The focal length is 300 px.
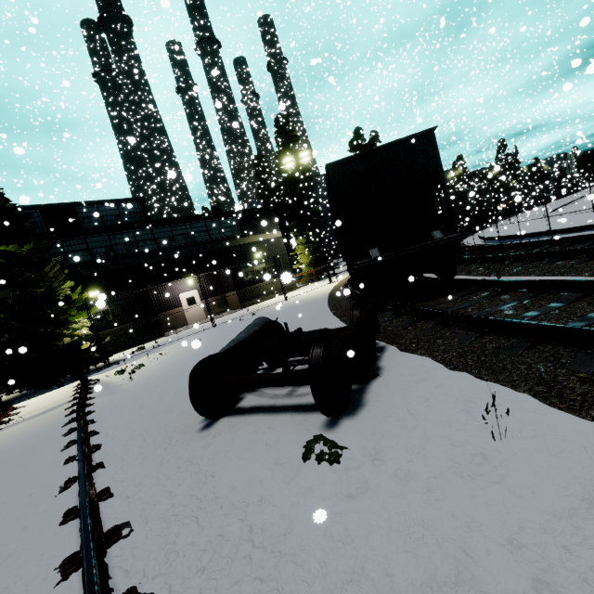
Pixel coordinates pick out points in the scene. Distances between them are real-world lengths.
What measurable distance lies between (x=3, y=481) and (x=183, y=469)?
3.28 m

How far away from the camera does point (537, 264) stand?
838 cm

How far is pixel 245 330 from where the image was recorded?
365 inches

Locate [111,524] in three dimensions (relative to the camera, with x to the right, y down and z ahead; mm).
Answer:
(-1732, 2131, 2777)

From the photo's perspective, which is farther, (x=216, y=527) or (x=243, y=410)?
(x=243, y=410)

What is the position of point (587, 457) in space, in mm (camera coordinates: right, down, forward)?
(2156, 1187, 2201)

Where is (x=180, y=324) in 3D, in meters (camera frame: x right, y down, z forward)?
(-8.87, 2.09, 22.62)

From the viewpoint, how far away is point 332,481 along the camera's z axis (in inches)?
106

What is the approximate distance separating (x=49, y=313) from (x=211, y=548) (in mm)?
14455

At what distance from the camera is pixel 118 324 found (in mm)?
18438

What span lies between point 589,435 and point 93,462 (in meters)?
5.59

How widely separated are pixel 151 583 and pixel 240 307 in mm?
21899

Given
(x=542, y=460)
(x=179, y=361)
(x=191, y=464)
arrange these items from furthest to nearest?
(x=179, y=361) → (x=191, y=464) → (x=542, y=460)

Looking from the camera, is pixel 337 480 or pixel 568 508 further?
pixel 337 480

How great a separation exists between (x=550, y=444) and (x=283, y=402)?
319 centimetres

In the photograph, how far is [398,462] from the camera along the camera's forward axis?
269cm

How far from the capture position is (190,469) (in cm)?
353

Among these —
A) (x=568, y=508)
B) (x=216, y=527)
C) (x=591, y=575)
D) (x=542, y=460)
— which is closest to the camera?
(x=591, y=575)

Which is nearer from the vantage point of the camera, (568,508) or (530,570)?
(530,570)

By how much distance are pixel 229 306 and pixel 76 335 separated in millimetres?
11859

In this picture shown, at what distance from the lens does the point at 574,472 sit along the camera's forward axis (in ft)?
6.88

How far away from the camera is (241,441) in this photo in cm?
382

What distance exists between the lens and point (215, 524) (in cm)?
253
